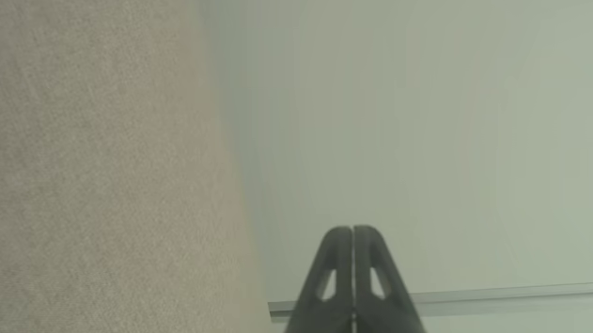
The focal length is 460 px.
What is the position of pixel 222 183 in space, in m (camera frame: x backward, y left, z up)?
(-0.419, 0.064, -0.016)

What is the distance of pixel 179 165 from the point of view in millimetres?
334

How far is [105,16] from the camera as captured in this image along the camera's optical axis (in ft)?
0.88

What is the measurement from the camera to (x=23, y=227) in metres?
0.19

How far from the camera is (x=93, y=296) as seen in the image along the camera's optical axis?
22.7 centimetres

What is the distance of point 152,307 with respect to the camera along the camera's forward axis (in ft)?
0.90

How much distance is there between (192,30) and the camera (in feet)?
1.30

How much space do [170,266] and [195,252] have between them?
0.04 meters

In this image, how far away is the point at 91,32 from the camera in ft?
0.82

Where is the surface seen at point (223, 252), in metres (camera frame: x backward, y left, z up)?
(-0.393, 0.061, -0.073)

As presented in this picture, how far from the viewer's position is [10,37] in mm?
199

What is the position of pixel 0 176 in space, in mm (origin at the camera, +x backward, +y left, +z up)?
(-185, 110, -4)

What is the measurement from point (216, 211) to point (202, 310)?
0.09 m

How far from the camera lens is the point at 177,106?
13.61 inches
